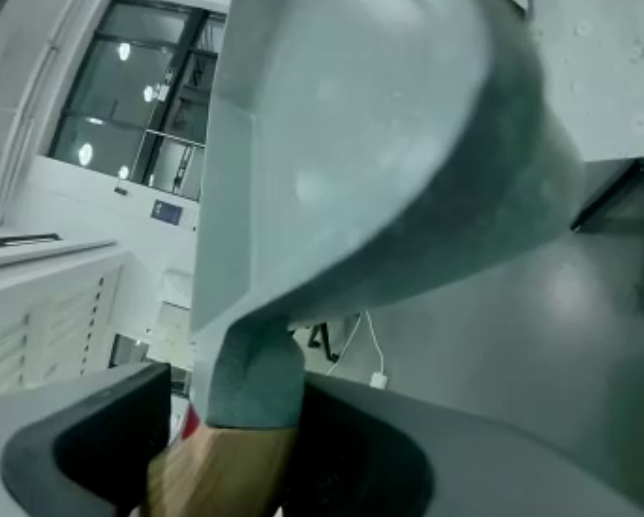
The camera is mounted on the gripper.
Q: Along the viewing direction, how far away is point (x=218, y=25)? Measure in cm. A rough figure will do. Answer in JSON.
A: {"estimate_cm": 348}
Q: Along the viewing direction, how far away is point (x=42, y=361)? Measure in cm. A rough figure will do. Answer in JSON.
A: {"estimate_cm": 184}
Q: Along the viewing direction, how far away is point (x=126, y=217)? Measure in cm. A rough figure will do. Answer in JSON.
A: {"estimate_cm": 329}
Q: Along the viewing direction, how far away is point (x=442, y=307)? Measure in cm. A rough figure will do. Answer in JSON.
A: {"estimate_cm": 154}
Q: Along the viewing direction, how far away is point (x=205, y=446)? Measure in cm. A rough figure will do. Answer in JSON.
A: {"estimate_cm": 6}
Q: Along the viewing direction, how far away is point (x=124, y=202)? Measure in cm. A rough figure will do. Answer in JSON.
A: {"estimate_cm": 325}
